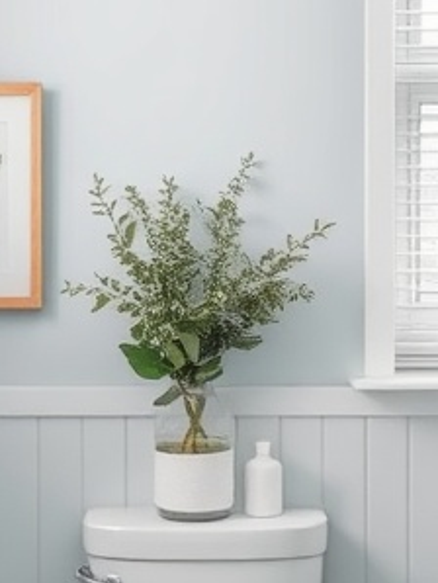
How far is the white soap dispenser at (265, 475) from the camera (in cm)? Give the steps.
Edges: (263, 440), (263, 518)
True size ≈ 13.8 cm
Apparent size = 518 − 440 = 78 px
Focal length ≈ 1580 px
Depth = focal length × true size / apparent size = 1580 × 13.8 / 78 = 279.5 cm
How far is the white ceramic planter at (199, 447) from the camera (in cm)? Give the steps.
Edges: (196, 389), (195, 521)
True size ≈ 23.2 cm
Apparent size = √((196 − 195)² + (521 − 389)²) = 132 px
Depth = focal length × true size / apparent size = 1580 × 23.2 / 132 = 277.7 cm
